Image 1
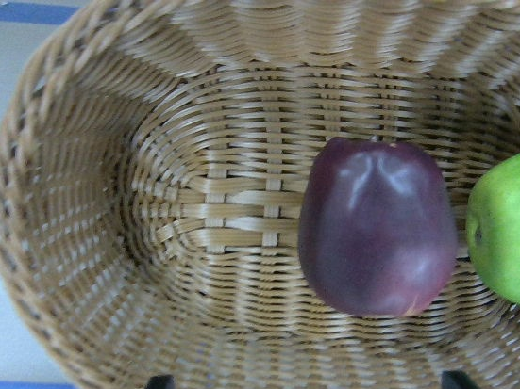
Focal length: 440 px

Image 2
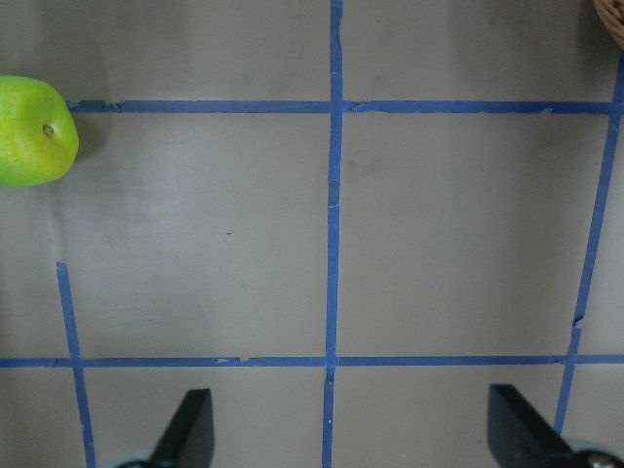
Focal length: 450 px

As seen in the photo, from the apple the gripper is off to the right.
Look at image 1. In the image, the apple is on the right.
